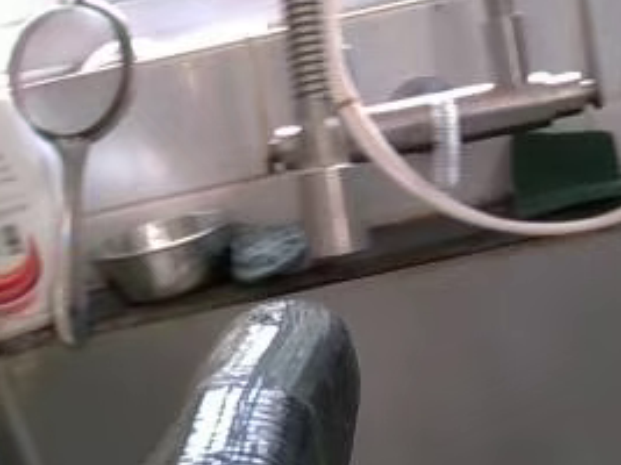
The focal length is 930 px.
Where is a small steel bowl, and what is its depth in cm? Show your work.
Pixel: (163, 259)
Opposite edges: (105, 277), (228, 236)
Span in the image = sqrt((228 - 105)^2 + (277 - 236)^2) = 130 px
Actual span ≈ 7.0 cm
Distance from the camera = focal length * actual span / span in the image = 930 * 7.0 / 130 = 50.1 cm
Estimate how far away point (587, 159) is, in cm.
54.2
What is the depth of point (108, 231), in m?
0.526
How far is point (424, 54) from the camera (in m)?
0.528
